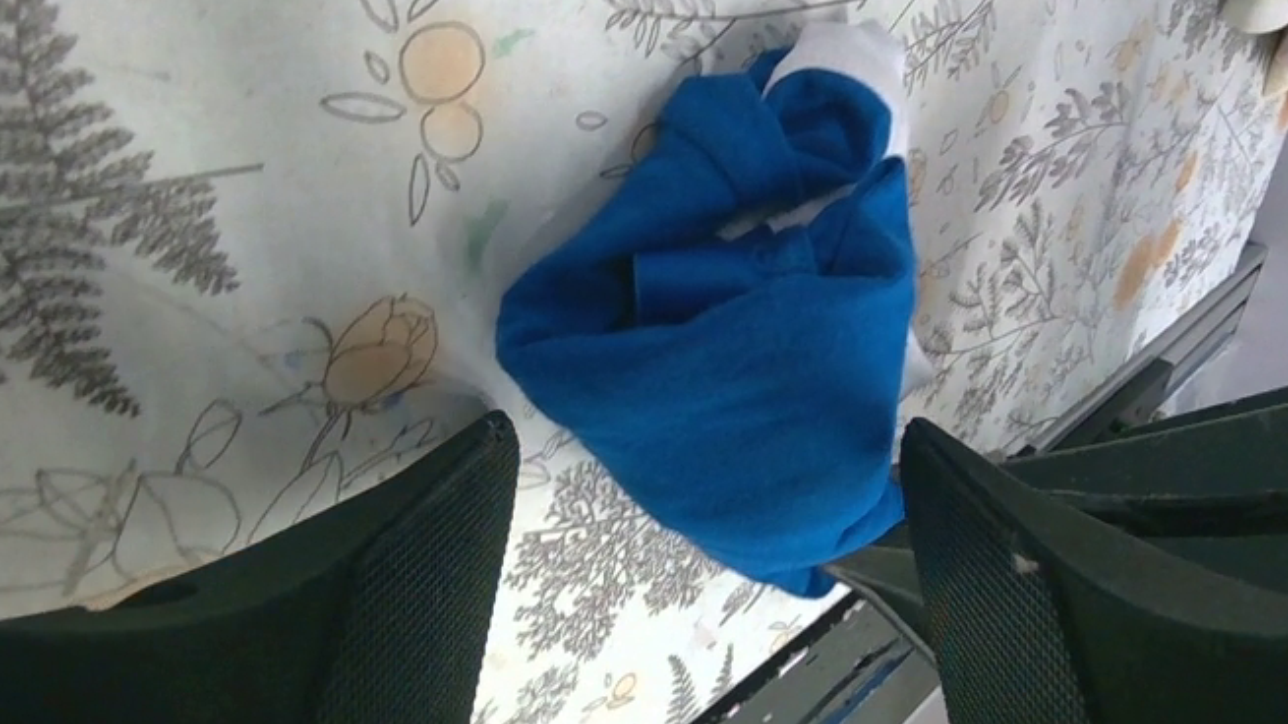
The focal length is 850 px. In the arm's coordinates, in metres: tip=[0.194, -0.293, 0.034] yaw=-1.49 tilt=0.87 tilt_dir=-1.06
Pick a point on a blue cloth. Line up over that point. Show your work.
Blue cloth: pixel (704, 349)
Going straight down, the gripper lands at: (711, 430)
Gap right in the image: about -0.005 m
Gap up in the image: about 0.021 m
Image right, in the arm's axes = (cos(yaw), sin(yaw)) = (cos(-1.49), sin(-1.49)) = (0.081, -0.997)
Image up, in the arm's axes = (-sin(yaw), cos(yaw)) = (0.997, 0.081)
Move = gap right * image right + gap up * image up = -0.005 * (0.081, -0.997) + 0.021 * (0.997, 0.081) = (0.021, 0.007) m
New position = tip + move = (0.194, -0.293) + (0.021, 0.007) = (0.215, -0.286) m
Distance to move = sqrt(0.021^2 + 0.007^2) = 0.022 m
Already lined up (within 0.02 m)? 0.022 >= 0.02, so no
